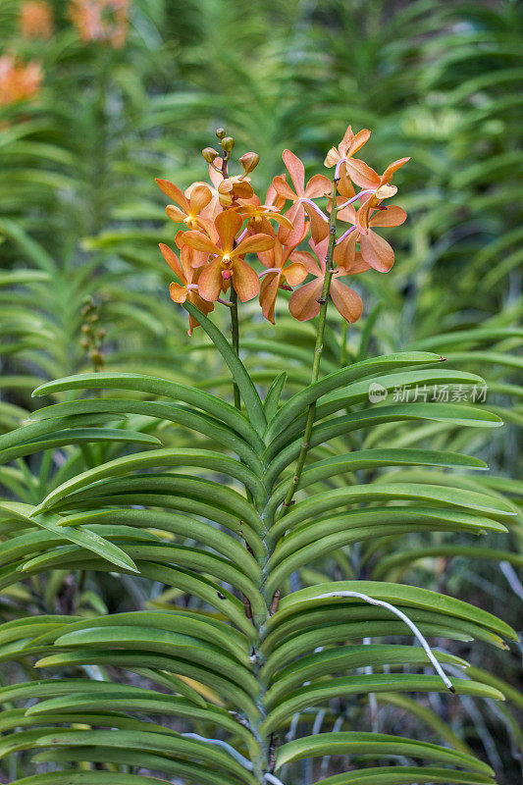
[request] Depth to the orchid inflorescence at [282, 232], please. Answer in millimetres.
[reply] 858
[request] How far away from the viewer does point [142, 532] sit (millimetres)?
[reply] 891
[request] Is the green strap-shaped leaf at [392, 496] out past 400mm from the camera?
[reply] Yes.
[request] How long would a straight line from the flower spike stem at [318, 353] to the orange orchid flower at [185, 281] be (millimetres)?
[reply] 124
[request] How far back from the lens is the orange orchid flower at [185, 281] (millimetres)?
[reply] 860
